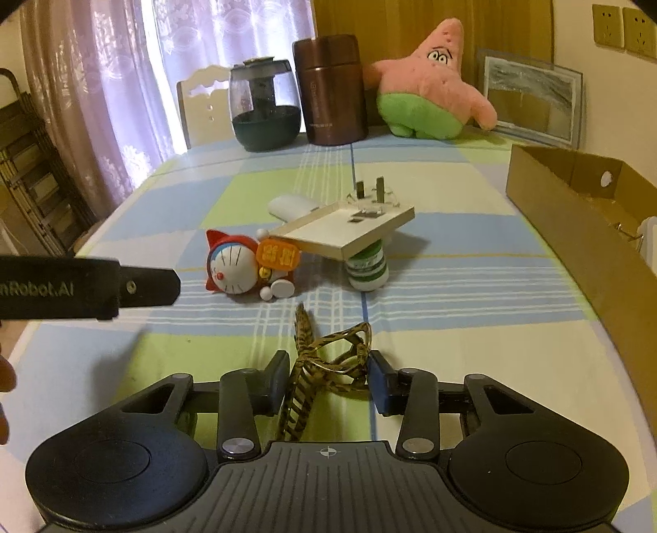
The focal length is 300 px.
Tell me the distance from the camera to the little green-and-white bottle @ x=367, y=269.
21.6 centimeters
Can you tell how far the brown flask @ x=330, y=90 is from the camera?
42.4 centimeters
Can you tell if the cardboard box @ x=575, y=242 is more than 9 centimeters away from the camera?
Yes
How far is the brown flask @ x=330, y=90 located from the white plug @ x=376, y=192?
26.1 centimeters
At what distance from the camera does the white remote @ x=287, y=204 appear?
31.3 centimeters
